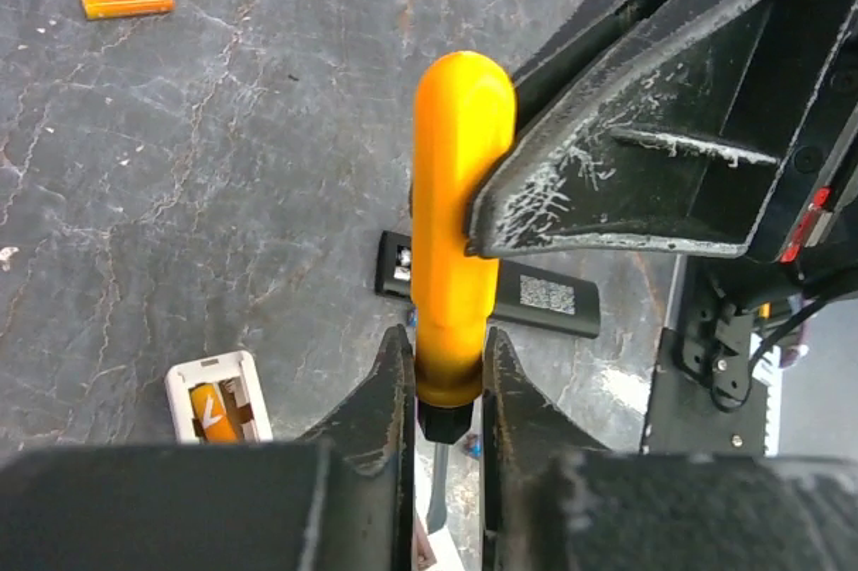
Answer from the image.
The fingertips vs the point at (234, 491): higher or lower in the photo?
Higher

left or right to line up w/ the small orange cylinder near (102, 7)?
Left

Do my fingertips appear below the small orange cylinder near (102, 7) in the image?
Yes

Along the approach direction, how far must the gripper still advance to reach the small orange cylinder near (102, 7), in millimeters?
About 202 mm

